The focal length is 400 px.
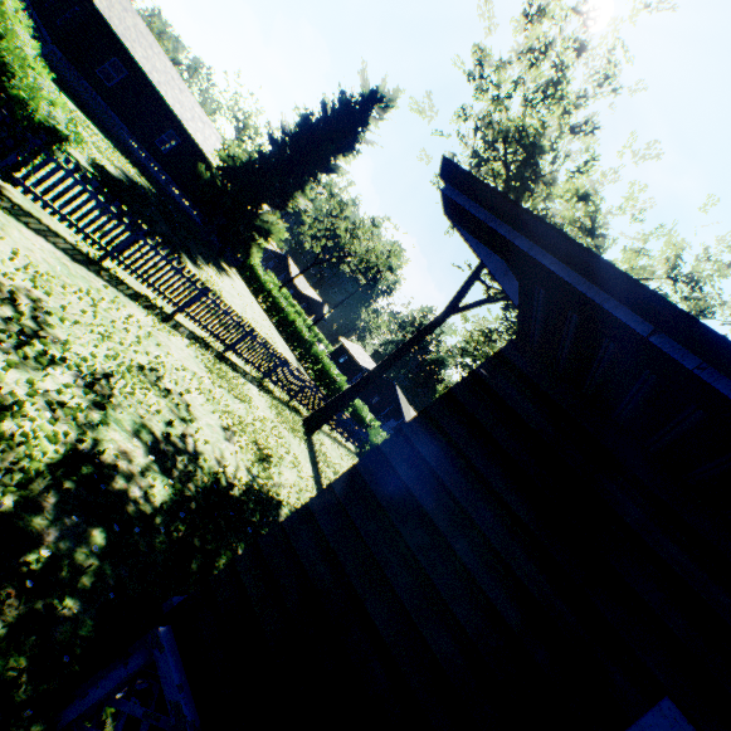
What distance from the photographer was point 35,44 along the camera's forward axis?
37.7 feet

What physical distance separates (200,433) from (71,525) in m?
4.15

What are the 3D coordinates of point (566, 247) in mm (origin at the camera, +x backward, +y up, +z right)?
(-1856, 545, 936)

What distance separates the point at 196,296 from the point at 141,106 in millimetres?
25688

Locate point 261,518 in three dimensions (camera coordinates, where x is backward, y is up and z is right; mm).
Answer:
(-7922, -3036, -2047)

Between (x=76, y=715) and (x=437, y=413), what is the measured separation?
11.2 ft

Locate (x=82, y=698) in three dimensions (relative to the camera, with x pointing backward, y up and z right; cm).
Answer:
(-296, -245, -208)

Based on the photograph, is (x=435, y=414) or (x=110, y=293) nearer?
(x=435, y=414)

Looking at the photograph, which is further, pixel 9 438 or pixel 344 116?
pixel 344 116

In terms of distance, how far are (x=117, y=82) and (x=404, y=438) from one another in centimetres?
3549

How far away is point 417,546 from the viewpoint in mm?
2703

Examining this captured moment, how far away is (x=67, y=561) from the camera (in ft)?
12.9

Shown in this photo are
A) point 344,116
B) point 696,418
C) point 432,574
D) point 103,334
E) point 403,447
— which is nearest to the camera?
point 696,418

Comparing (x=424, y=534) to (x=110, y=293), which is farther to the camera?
(x=110, y=293)

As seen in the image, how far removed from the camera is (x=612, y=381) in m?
2.36

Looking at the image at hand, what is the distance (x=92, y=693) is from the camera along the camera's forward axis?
2.96 metres

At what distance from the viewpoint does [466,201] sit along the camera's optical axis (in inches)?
88.6

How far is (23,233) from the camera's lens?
25.4 feet

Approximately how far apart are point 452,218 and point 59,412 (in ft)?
18.0

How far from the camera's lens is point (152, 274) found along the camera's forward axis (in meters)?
11.2

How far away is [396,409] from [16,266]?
5500 cm

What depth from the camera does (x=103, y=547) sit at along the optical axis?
438 centimetres

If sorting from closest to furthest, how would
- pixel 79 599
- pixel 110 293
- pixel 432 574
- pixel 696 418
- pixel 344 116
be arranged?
pixel 696 418 → pixel 432 574 → pixel 79 599 → pixel 110 293 → pixel 344 116
